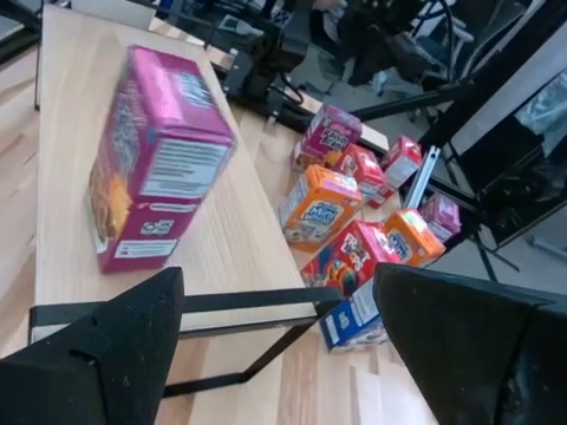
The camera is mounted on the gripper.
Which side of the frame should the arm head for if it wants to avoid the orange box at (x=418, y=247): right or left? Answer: Left.
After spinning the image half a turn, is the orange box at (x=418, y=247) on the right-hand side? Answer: No.
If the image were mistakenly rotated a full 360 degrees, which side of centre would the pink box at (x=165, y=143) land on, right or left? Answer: Left.
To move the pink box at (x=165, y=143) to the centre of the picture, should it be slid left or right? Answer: Right.
